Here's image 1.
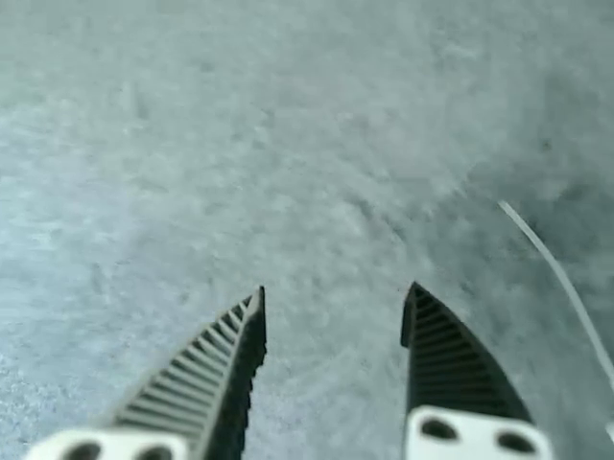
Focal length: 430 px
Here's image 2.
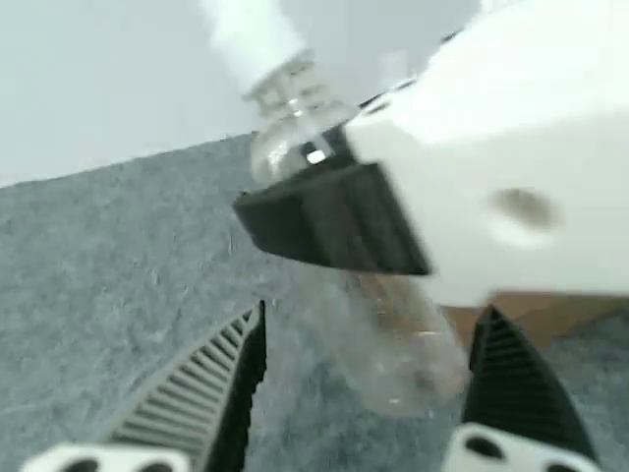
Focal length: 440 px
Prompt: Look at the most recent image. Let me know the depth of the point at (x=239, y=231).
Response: 326 mm or so.

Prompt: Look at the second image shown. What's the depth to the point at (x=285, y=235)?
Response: Approximately 113 mm.

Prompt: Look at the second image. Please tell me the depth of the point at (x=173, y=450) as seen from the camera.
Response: It's 76 mm away.

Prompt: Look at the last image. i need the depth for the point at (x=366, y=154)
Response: About 79 mm.

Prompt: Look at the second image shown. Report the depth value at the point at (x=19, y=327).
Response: It's about 277 mm away.

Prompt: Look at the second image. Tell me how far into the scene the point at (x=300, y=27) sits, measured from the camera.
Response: Somewhere near 410 mm.

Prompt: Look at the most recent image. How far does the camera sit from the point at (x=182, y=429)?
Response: Depth: 81 mm.

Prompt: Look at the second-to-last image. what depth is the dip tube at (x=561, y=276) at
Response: I'd say 212 mm.

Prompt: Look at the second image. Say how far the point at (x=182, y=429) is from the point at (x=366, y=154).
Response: Best guess: 60 mm.

